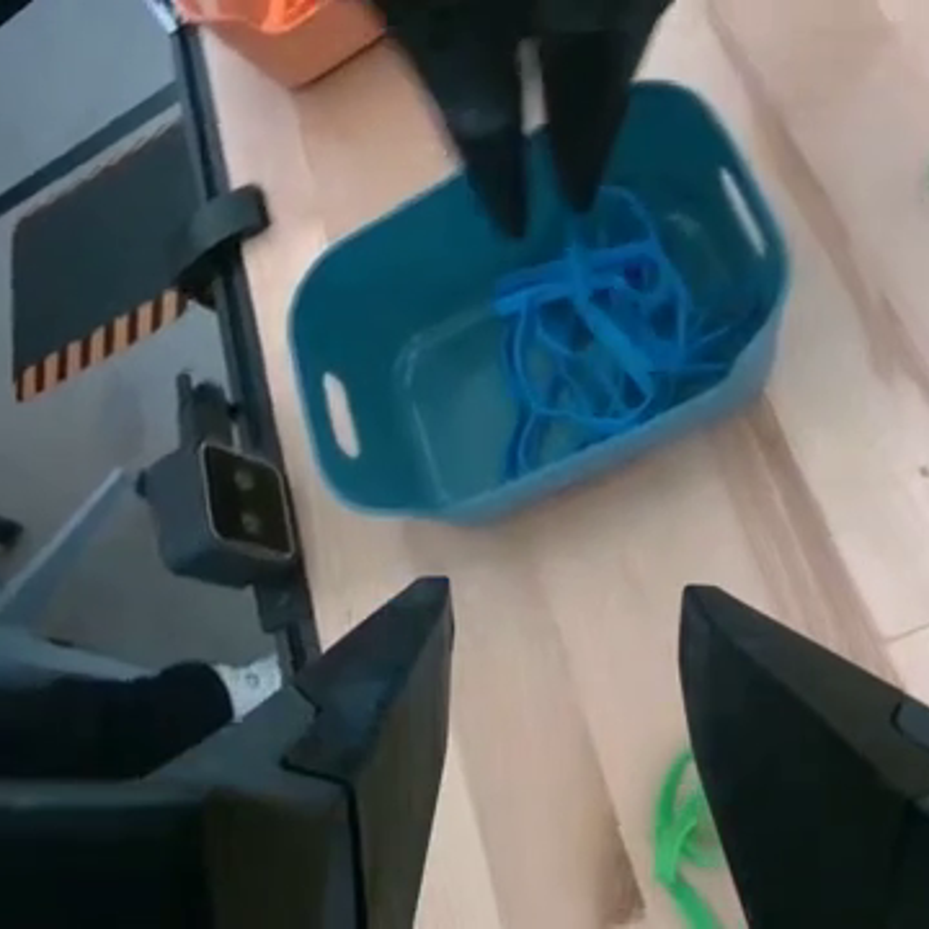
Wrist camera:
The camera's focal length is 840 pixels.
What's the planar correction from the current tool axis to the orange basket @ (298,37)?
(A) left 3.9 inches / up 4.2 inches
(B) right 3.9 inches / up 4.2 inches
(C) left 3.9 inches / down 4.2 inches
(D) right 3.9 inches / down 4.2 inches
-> A
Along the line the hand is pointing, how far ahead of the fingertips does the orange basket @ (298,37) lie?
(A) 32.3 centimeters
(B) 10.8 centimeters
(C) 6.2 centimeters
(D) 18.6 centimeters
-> A
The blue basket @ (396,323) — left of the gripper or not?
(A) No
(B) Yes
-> B
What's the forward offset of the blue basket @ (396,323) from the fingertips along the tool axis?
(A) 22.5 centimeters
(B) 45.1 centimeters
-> A
